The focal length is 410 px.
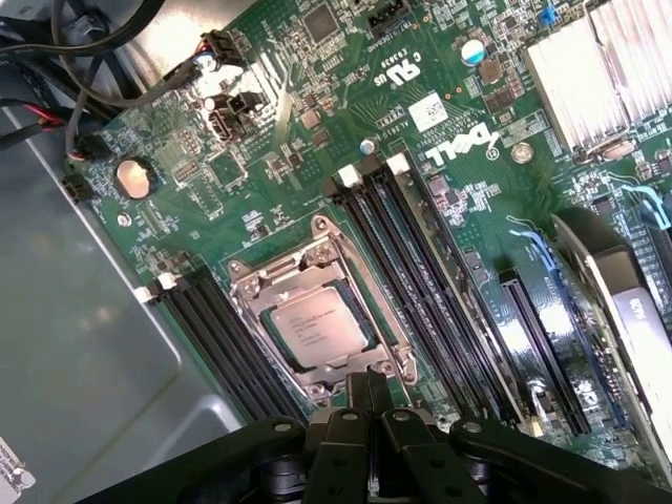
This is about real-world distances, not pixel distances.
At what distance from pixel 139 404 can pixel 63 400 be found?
3.9cm

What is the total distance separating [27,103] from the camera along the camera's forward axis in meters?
0.192

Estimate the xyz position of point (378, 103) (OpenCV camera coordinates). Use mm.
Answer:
(18, -65, 176)

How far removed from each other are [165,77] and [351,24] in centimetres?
8.9

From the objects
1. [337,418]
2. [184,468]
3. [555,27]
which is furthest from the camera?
[555,27]

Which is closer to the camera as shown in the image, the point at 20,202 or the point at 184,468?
the point at 184,468

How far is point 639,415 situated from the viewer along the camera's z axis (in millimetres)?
122

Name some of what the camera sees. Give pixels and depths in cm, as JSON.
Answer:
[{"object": "socket", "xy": [318, 314], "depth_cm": 21.2}, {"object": "motherboard", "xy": [441, 210], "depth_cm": 18.5}]

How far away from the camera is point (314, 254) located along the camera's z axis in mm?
204

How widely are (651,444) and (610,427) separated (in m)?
0.089

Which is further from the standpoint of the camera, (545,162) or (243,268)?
(243,268)

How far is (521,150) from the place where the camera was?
0.167 metres

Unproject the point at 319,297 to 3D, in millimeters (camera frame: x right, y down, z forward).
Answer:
(-8, 21, 208)

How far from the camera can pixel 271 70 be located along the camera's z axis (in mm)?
182

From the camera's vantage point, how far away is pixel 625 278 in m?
0.110

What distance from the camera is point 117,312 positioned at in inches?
8.92

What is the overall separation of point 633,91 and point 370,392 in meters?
0.138

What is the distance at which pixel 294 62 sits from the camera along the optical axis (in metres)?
0.178
